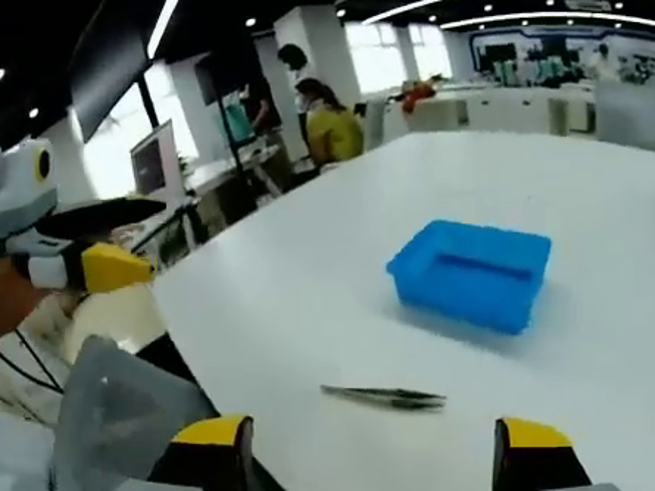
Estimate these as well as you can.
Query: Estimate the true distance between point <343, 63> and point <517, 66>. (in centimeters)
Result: It's about 292.3 cm.
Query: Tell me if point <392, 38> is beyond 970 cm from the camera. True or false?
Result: False
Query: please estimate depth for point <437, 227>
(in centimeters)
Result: Depth: 39.9 cm.
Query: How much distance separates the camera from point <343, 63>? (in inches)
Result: 151.2 in.
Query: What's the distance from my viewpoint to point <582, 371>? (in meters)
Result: Depth: 0.193 m.
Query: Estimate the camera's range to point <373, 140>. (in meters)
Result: About 1.941 m from the camera.
